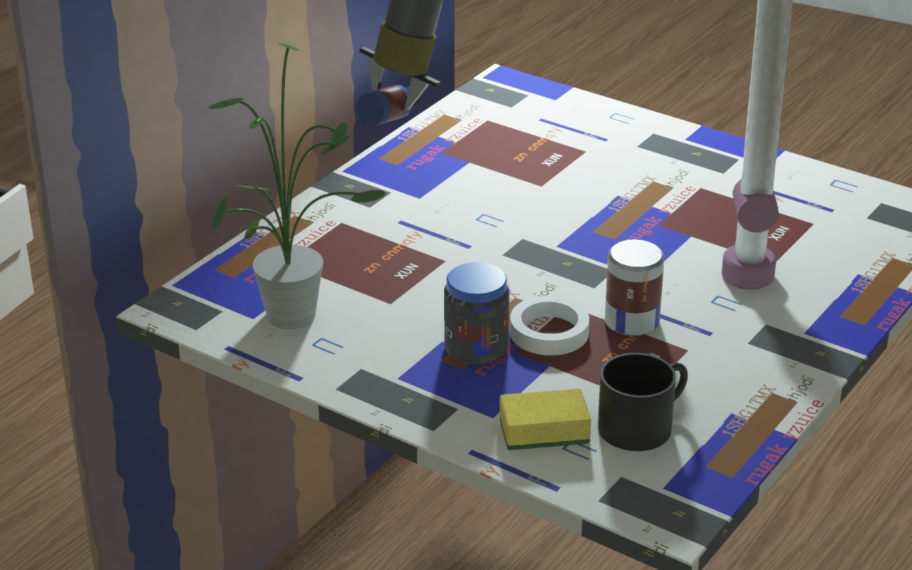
**Question:** please estimate depth for the bottle located at <383, 105>
Measure in centimetres.
**Answer:** Along the camera's viewing axis, the bottle located at <383, 105> is 228 centimetres out.

**Question:** please estimate depth for the jar located at <476, 313>
Measure in centimetres.
**Answer:** Along the camera's viewing axis, the jar located at <476, 313> is 224 centimetres out.

**Question:** please estimate depth for the mug located at <643, 412>
Measure in centimetres.
**Answer:** Along the camera's viewing axis, the mug located at <643, 412> is 211 centimetres out.

**Question:** please estimate depth for the spot at pixel <620, 420>
Measure in centimetres.
**Answer:** Along the camera's viewing axis, the spot at pixel <620, 420> is 213 centimetres out.

**Question:** please estimate depth for the spot at pixel <628, 71>
Measure in centimetres.
**Answer:** Along the camera's viewing axis, the spot at pixel <628, 71> is 473 centimetres out.

